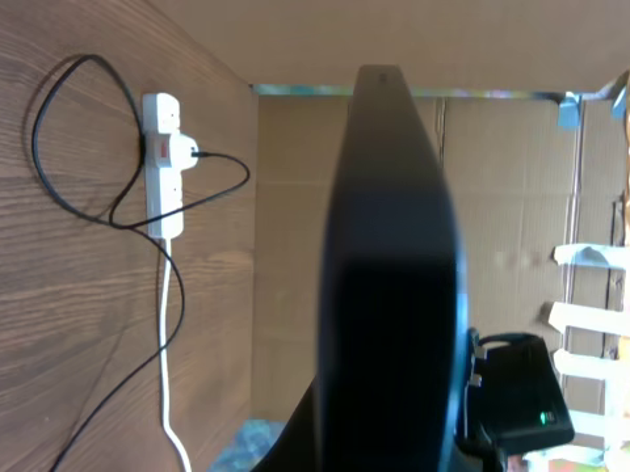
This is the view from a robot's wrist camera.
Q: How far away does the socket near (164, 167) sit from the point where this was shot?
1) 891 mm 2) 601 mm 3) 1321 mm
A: 2
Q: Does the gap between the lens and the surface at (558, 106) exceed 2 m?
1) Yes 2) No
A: 2
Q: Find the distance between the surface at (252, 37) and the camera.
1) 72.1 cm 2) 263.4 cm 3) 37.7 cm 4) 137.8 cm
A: 1
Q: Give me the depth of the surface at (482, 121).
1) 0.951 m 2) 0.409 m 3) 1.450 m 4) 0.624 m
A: 1
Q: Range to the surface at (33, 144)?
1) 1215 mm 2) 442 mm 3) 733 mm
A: 2
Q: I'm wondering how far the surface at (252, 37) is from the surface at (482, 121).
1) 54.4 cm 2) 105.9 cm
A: 1
